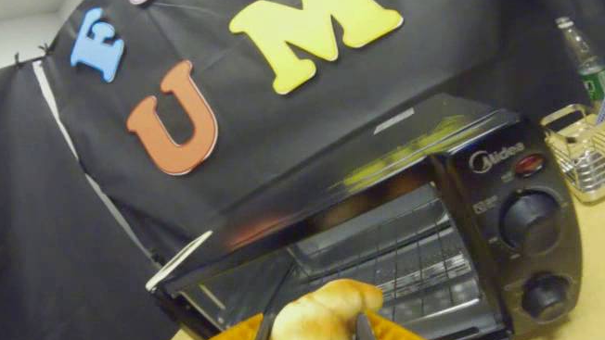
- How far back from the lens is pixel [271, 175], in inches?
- 30.6 in
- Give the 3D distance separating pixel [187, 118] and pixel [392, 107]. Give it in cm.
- 56.5 cm
